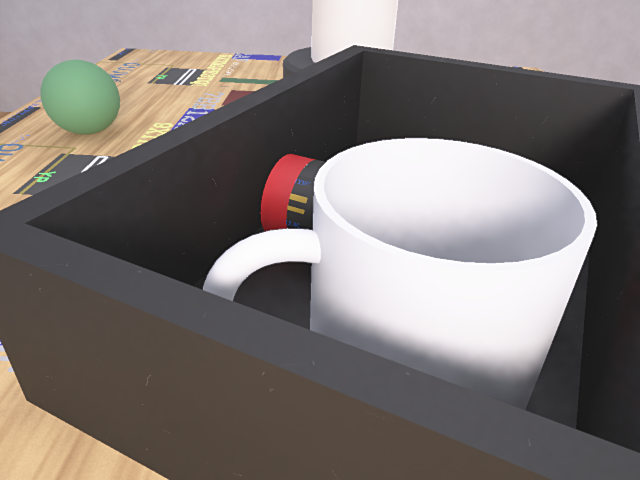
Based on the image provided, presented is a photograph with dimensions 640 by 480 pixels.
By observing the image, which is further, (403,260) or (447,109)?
(447,109)

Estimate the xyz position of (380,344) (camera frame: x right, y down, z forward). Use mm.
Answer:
(17, 29, 141)

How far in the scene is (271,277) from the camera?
0.827ft

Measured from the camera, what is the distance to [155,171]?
19.9cm

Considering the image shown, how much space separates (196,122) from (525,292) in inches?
6.46

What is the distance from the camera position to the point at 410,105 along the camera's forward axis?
364 millimetres

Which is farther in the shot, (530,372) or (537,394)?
(537,394)

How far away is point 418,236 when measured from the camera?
209 mm

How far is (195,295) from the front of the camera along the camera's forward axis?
0.127 meters

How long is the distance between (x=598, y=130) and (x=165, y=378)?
0.304m

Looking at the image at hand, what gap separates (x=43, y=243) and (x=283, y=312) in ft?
0.365

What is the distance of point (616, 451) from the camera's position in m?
0.094

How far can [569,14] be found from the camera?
229.9cm

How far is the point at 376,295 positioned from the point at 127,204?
4.27 inches

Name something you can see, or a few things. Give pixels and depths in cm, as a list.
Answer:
- ball [80,97]: 37.1 cm

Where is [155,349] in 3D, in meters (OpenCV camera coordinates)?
(-0.042, 0.028, 0.128)

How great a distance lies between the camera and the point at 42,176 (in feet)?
1.125

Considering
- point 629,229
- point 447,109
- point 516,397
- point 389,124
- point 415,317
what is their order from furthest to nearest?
point 389,124, point 447,109, point 629,229, point 516,397, point 415,317
